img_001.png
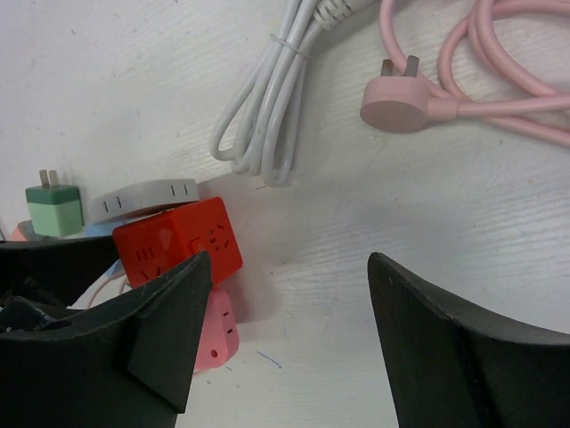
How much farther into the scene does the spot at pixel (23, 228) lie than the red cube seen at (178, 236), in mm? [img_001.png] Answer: 117 mm.
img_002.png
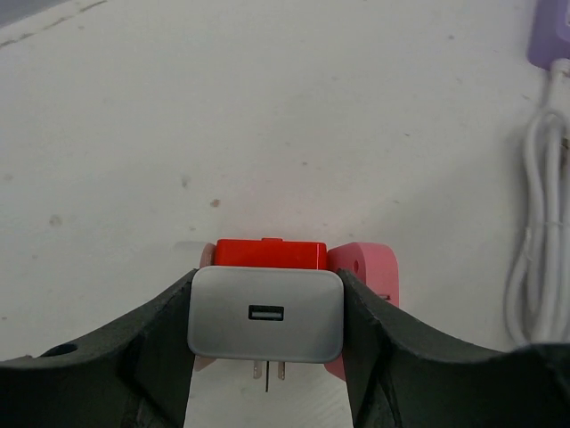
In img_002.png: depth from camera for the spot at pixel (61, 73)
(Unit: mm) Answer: 259 mm.
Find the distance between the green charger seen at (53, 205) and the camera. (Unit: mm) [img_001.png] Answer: 309 mm.
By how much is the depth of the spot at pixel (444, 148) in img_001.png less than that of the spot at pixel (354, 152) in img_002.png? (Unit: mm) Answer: 57 mm.
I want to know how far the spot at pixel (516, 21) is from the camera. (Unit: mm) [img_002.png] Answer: 309 mm.
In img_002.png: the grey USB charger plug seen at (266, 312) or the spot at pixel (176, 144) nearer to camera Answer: The grey USB charger plug seen at (266, 312).
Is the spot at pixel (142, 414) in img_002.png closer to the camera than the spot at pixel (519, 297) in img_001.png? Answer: Yes.
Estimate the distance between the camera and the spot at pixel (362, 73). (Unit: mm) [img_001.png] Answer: 215 mm.
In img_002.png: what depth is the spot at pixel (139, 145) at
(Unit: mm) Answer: 251 mm.
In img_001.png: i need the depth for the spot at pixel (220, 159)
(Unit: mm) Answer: 231 mm.
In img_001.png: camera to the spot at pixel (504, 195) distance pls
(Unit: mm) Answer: 202 mm.
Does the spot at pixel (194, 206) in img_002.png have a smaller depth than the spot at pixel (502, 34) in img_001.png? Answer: No.
